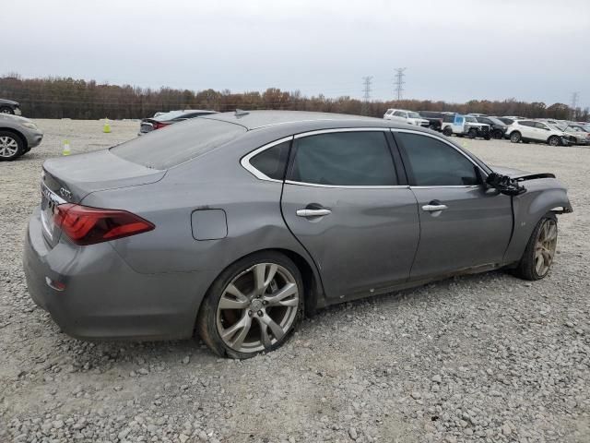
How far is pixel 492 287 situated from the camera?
4.71m

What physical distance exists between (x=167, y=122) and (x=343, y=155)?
39.3 feet

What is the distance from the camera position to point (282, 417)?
271 centimetres

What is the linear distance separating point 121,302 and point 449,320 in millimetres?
2497

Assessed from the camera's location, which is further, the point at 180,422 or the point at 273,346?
the point at 273,346

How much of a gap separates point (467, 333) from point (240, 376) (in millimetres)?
1769

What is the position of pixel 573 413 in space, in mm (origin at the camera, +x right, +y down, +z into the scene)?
(1584, 1087, 2879)

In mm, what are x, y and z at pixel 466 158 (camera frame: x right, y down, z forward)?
(1460, -536, 4305)

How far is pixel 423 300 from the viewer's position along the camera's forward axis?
4.31m

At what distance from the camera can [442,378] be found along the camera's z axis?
315 cm

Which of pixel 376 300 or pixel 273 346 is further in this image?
pixel 376 300

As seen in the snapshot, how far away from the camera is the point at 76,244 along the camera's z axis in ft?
8.87

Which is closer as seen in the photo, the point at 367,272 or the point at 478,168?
the point at 367,272

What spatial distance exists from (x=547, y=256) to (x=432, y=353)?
2229 millimetres

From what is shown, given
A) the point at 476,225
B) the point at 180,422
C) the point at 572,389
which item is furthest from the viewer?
the point at 476,225

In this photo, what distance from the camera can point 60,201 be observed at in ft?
9.53

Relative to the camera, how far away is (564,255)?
19.4ft

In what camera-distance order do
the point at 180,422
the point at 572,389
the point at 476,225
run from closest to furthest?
1. the point at 180,422
2. the point at 572,389
3. the point at 476,225

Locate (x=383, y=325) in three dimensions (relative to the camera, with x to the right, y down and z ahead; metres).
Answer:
(0.67, 0.78, 3.82)

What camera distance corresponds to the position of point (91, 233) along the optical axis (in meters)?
2.68

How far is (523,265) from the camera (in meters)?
4.83

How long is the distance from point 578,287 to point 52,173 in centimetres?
465

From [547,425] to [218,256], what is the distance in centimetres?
203
